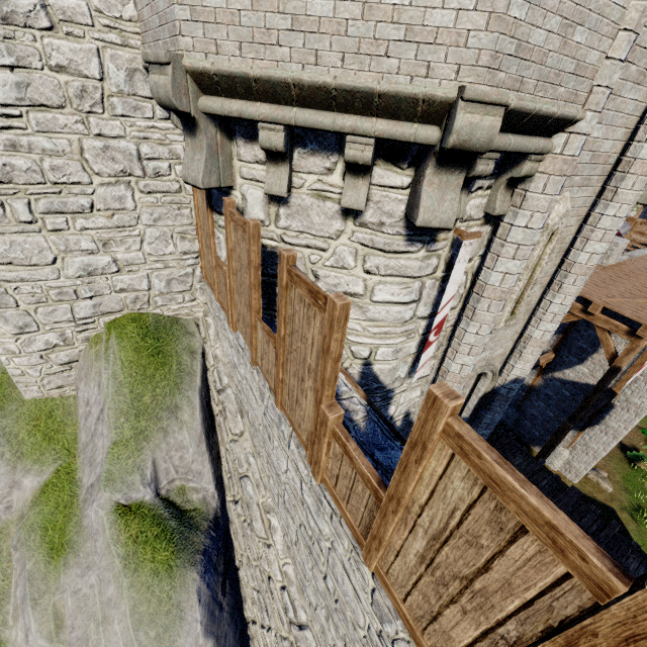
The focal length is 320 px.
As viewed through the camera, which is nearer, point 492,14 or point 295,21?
point 492,14

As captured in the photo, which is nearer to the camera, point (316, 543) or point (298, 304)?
point (298, 304)

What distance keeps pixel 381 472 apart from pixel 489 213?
12.9 feet

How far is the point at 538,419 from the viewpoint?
1673cm

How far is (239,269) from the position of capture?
15.3 feet

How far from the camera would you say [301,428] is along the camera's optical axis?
3.83 meters

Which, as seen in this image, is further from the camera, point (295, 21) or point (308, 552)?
point (308, 552)

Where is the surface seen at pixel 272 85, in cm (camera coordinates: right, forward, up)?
(-55, 347, 256)

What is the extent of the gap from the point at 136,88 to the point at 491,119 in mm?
5336

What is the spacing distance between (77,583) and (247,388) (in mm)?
4862

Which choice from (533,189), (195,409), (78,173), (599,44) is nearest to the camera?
(599,44)

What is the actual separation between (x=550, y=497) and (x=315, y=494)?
27.7 feet

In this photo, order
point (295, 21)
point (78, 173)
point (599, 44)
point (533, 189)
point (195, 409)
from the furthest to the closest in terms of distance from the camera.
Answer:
point (195, 409) → point (78, 173) → point (533, 189) → point (599, 44) → point (295, 21)

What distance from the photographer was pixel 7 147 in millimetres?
4793

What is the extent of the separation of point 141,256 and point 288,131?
4282mm

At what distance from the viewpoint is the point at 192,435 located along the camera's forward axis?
6.99 metres

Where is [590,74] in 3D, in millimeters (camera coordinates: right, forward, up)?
(3054, 3695, 2847)

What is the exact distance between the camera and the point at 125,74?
501cm

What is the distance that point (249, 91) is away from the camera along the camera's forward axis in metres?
3.62

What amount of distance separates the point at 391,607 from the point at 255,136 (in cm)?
532

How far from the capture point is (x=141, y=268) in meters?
6.64

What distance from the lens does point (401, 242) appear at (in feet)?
14.8

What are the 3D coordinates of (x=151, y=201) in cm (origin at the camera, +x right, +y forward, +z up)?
(-325, 609, 229)
